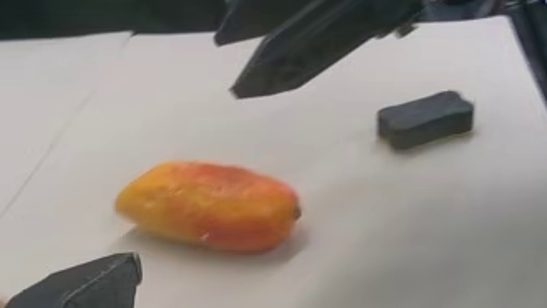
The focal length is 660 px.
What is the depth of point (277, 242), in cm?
38.9
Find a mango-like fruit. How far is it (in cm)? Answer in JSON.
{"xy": [227, 207], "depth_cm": 37.6}
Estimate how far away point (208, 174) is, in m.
0.386
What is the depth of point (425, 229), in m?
0.406
